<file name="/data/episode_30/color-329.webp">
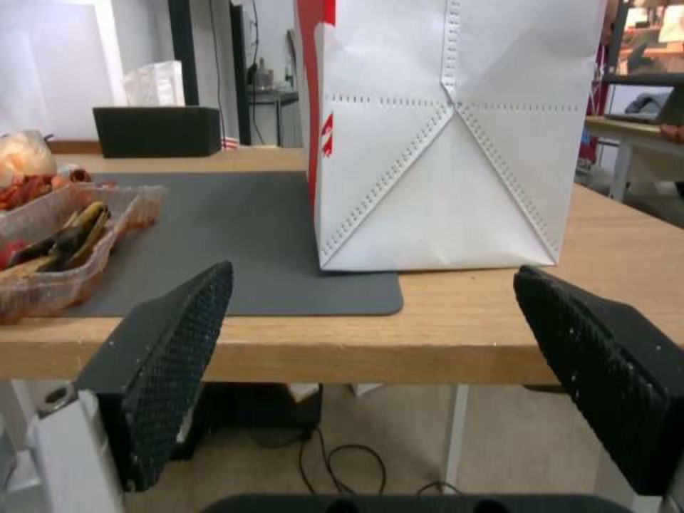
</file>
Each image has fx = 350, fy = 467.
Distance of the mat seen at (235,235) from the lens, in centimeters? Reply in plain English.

The scene depth at the mat seen at (235,235) is 32.8 cm.

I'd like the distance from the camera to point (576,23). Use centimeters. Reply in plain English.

The camera sees point (576,23) at a depth of 24.0 cm.

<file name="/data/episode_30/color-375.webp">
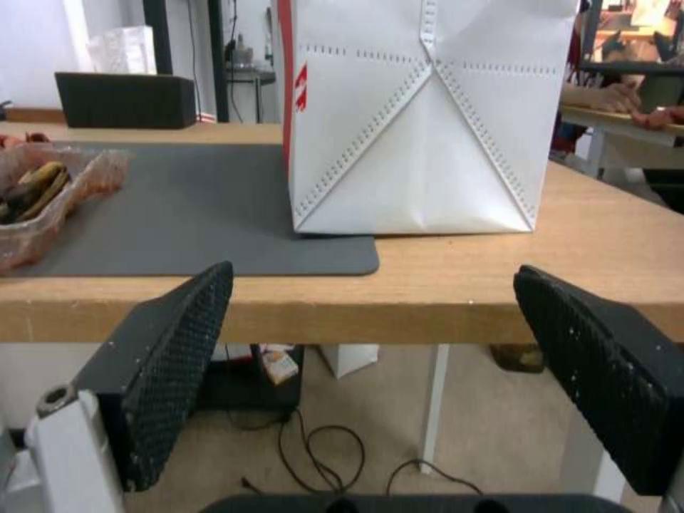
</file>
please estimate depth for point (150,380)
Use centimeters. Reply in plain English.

Point (150,380) appears at a camera distance of 7.5 cm.

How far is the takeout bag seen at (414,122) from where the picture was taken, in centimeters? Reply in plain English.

The z-distance from the camera to the takeout bag seen at (414,122) is 24.5 cm.

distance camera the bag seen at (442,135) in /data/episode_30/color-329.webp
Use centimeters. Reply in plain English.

The z-distance from the camera to the bag seen at (442,135) in /data/episode_30/color-329.webp is 24.9 cm.

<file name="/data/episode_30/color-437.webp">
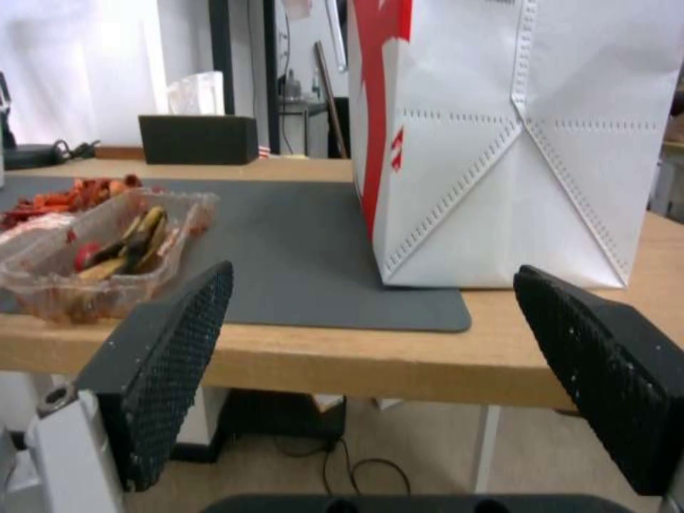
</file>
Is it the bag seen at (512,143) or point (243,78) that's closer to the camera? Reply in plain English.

Checking the bag seen at (512,143) against point (243,78), the one with less depth is the bag seen at (512,143).

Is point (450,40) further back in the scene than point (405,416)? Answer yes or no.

No.

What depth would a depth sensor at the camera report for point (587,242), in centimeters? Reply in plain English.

The camera's distance to point (587,242) comes out to 25.8 cm.

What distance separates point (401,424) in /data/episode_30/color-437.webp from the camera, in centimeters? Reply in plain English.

Point (401,424) in /data/episode_30/color-437.webp sits 125.9 cm from the camera.

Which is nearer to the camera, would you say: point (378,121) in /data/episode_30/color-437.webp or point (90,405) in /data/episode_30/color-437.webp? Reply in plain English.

Of point (378,121) in /data/episode_30/color-437.webp and point (90,405) in /data/episode_30/color-437.webp, the camera is closer to point (90,405) in /data/episode_30/color-437.webp.

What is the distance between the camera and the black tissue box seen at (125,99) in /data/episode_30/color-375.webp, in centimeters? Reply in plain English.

The z-distance from the camera to the black tissue box seen at (125,99) in /data/episode_30/color-375.webp is 66.3 cm.

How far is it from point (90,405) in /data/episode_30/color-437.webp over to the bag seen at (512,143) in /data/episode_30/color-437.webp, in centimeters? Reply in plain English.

A string stretched from point (90,405) in /data/episode_30/color-437.webp to the bag seen at (512,143) in /data/episode_30/color-437.webp would measure 25.8 cm.

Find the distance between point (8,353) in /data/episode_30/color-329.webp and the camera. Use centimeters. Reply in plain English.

From the lens, point (8,353) in /data/episode_30/color-329.webp is about 19.3 cm away.

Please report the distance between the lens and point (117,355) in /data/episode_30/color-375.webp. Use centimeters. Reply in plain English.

Point (117,355) in /data/episode_30/color-375.webp appears at a camera distance of 7.7 cm.

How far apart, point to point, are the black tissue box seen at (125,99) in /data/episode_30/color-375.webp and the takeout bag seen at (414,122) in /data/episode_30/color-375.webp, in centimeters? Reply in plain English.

From the black tissue box seen at (125,99) in /data/episode_30/color-375.webp to the takeout bag seen at (414,122) in /data/episode_30/color-375.webp it is 65.6 cm.

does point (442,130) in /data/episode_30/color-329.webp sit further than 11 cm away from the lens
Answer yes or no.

Yes.

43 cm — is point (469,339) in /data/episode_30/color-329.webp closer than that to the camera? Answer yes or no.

Yes.

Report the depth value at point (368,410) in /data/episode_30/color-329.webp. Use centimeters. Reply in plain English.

Seen from the camera, point (368,410) in /data/episode_30/color-329.webp lies at a depth of 127.1 cm.

